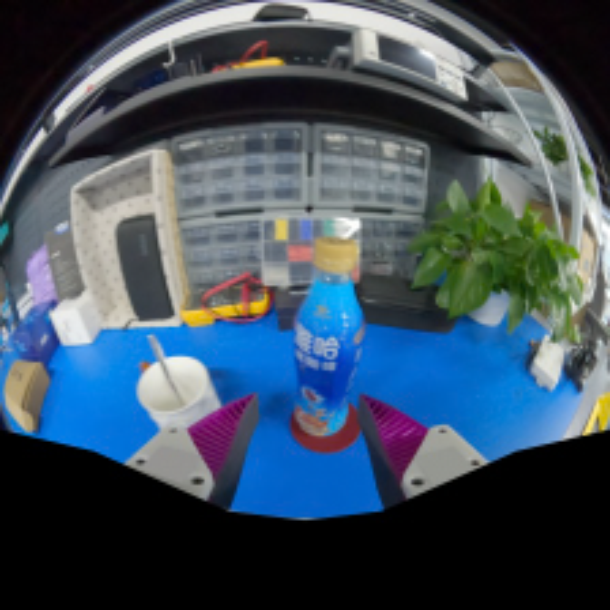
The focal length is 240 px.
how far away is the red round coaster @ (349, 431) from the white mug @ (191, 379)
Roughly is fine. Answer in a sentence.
distance from the white mug @ (191, 379) to the red round coaster @ (349, 431) is roughly 20 cm
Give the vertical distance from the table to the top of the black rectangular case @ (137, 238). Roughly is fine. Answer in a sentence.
The top of the black rectangular case @ (137, 238) is 22 cm above the table.
